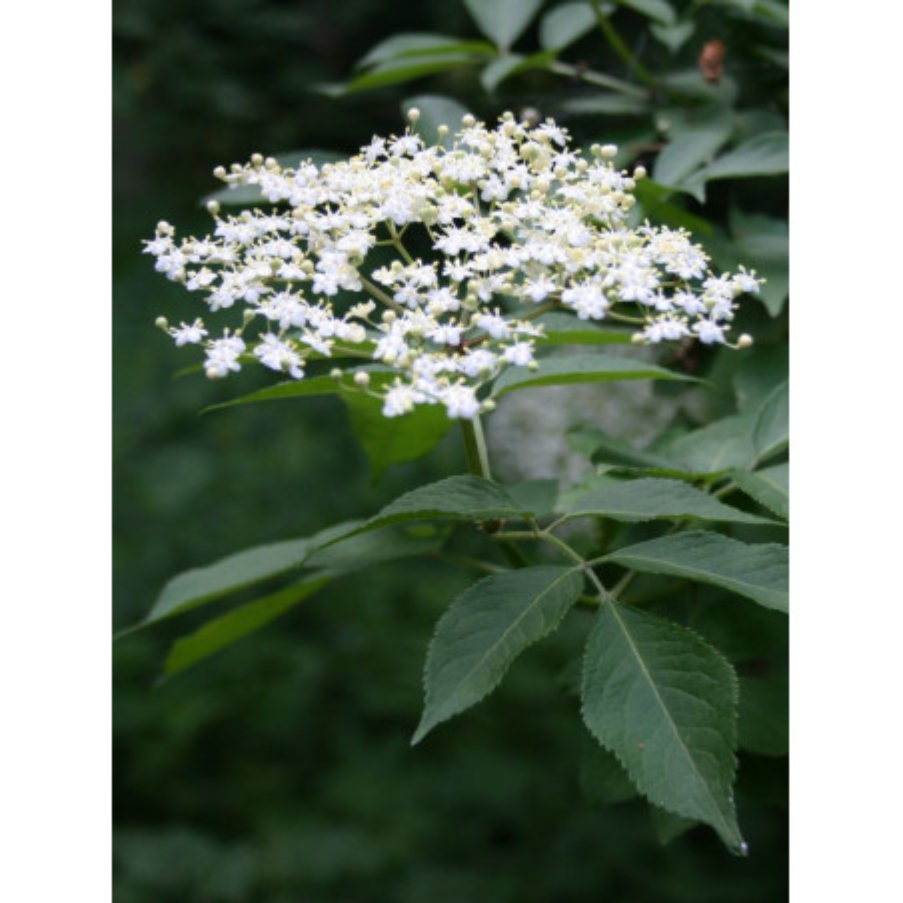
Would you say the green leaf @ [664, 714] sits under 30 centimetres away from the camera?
No.
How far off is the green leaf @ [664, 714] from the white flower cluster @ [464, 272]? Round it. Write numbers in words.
Twelve centimetres.
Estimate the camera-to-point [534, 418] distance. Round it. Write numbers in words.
Sixty-nine centimetres.
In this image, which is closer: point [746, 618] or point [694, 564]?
Point [694, 564].
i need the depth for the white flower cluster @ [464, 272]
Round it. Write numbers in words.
Forty-seven centimetres.
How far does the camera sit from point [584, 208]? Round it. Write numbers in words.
Forty-nine centimetres.
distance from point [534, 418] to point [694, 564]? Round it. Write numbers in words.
Twenty-one centimetres.
